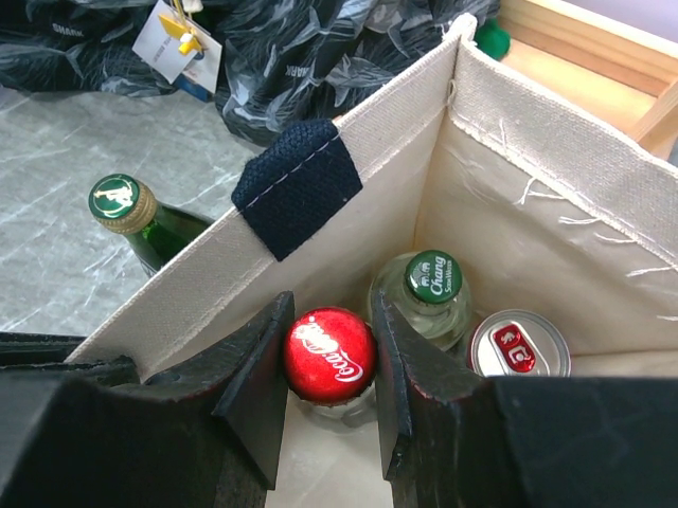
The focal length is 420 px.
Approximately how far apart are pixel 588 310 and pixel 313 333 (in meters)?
0.15

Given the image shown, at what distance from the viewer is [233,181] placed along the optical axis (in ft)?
1.35

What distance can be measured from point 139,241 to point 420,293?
15.0 cm

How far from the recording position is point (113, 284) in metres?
0.38

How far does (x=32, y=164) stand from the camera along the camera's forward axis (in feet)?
1.42

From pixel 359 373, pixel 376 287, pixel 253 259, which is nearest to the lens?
pixel 359 373

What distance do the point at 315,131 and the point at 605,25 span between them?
409 mm

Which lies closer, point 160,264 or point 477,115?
point 477,115

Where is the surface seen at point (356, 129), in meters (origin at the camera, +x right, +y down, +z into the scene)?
(0.003, -0.037, 0.127)

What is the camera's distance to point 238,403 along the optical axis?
6.9cm

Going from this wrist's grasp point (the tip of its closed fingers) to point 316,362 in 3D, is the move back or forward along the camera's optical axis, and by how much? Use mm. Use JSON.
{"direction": "back", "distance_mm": 39}

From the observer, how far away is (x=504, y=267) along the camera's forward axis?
22.7 cm

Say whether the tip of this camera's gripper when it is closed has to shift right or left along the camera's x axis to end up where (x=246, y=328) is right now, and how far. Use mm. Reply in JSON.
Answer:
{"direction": "left", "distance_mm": 21}

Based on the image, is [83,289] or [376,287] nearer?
[376,287]

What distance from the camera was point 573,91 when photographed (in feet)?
1.38

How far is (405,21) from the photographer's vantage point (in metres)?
0.37

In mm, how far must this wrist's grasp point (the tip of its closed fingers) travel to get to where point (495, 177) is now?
80

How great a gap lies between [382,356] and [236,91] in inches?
14.20

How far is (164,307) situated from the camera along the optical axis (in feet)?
0.39

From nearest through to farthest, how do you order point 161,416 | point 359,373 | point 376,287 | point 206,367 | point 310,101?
point 161,416
point 206,367
point 359,373
point 376,287
point 310,101

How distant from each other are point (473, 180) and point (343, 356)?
0.10 meters

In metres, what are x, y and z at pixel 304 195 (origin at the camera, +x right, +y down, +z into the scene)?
(-0.013, -0.017, 0.126)

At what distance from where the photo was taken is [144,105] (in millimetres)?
448

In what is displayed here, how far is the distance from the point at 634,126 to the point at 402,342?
0.40 meters

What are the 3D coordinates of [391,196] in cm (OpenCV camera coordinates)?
(1.9, -2.4, 18.0)

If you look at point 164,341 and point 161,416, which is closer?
point 161,416

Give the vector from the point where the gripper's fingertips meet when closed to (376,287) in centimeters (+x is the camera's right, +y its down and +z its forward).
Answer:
(2.3, 0.2, 9.6)
